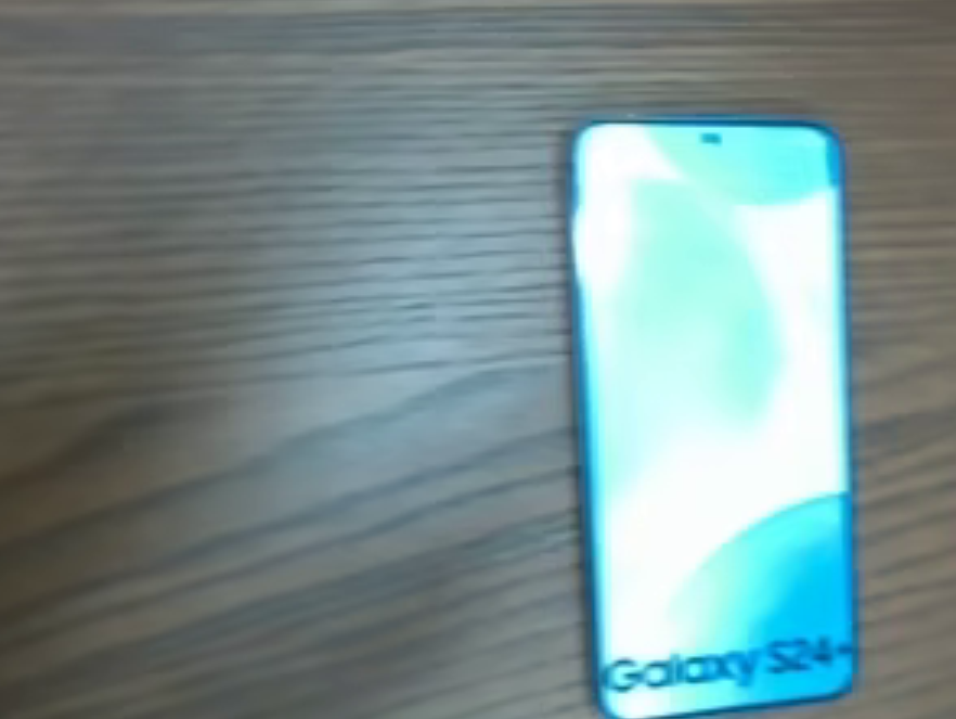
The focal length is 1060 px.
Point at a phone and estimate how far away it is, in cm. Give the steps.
Location: (703, 196)
Endpoints: (703, 121), (722, 710)
Size in the image = √((722 - 703)² + (710 - 121)²) = 589 px
Actual size ≈ 15.6 cm
Distance = focal length × actual size / size in the image = 1060 × 15.6 / 589 = 28.1 cm
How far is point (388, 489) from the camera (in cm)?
26.7
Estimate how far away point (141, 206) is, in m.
0.25
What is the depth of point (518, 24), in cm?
27.3
